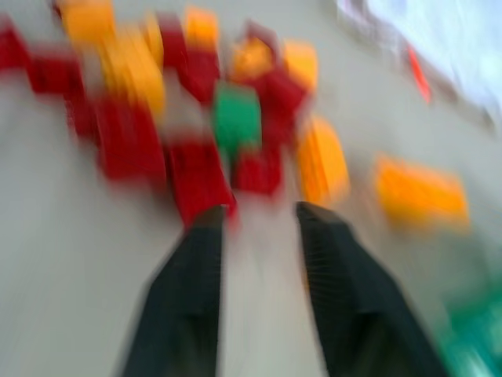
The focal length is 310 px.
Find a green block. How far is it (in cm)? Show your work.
Position in the image: (236, 107)
Endpoints: (212, 120), (260, 120)
Size in pixels = 260 - 212 = 48 px
Actual size: about 3.3 cm
Distance = focal length * actual size / size in pixels = 310 * 3.3 / 48 = 21.3 cm
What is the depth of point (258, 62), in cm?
25.0
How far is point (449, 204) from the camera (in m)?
0.225
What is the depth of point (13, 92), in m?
0.207
